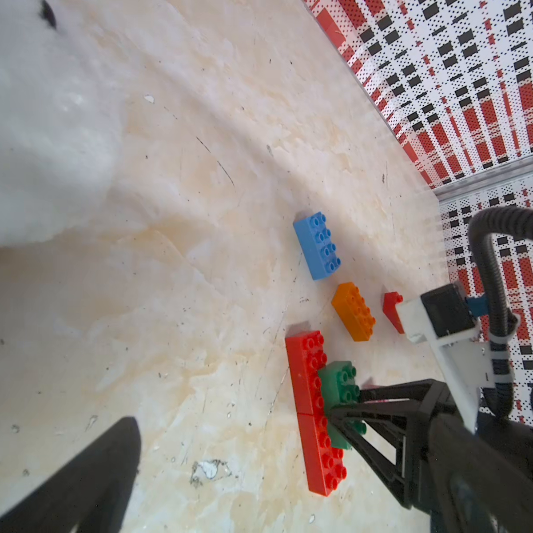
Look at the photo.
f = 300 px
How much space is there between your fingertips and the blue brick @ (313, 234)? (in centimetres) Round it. 24 cm.
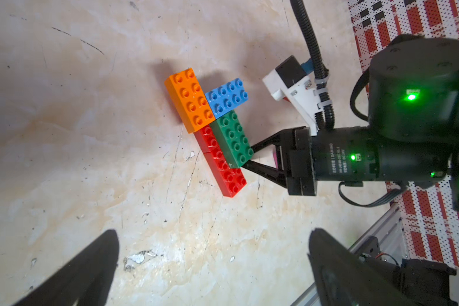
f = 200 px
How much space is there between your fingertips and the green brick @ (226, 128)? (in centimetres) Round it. 16 cm.
